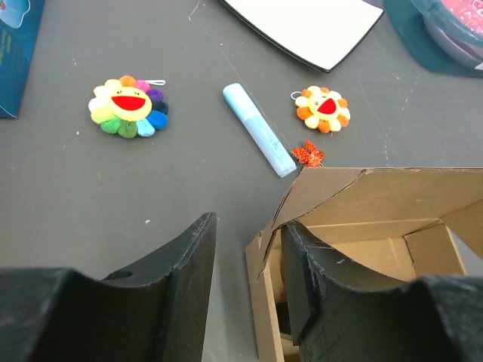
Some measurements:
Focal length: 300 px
(1) Should someone behind the camera, looking the same way, grab the sunflower toy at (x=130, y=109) with their left or right hand to avoid reaching across their body? Return JSON.
Solution: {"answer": "left"}
(2) If a pointer moved straight across the picture from left to right, would it pass the red glitter star before the sunflower toy? Return JSON.
Solution: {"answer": "no"}
(3) Nudging the red glitter star sideways with fingers on its left side in the camera's view: toward the gripper or away from the gripper? Return JSON.
Solution: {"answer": "away from the gripper"}
(4) To slide the box at (x=391, y=219) to the horizontal centre of the photo, which way should it move, left or right? Return JSON.
Solution: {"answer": "left"}
